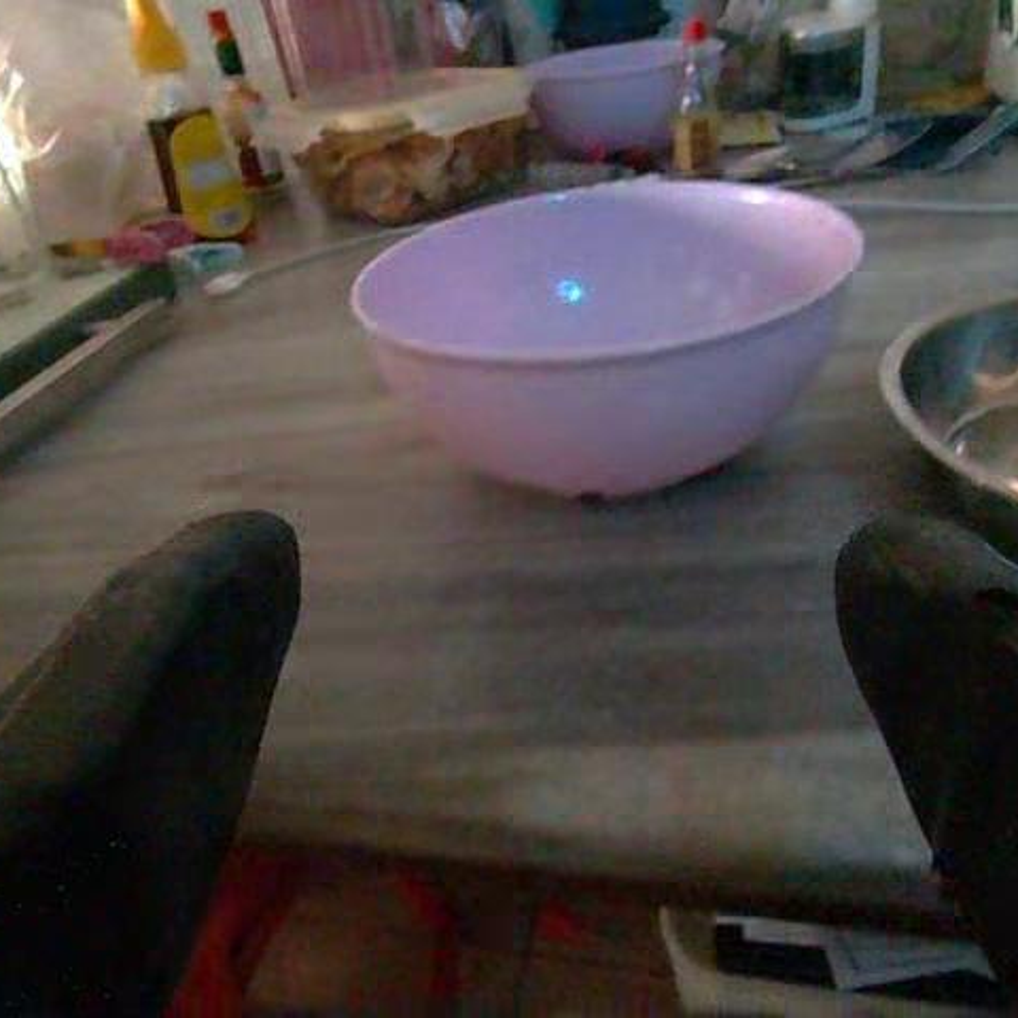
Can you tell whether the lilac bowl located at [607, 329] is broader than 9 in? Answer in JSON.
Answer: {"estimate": false}
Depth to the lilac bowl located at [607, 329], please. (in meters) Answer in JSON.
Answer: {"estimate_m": 0.301}
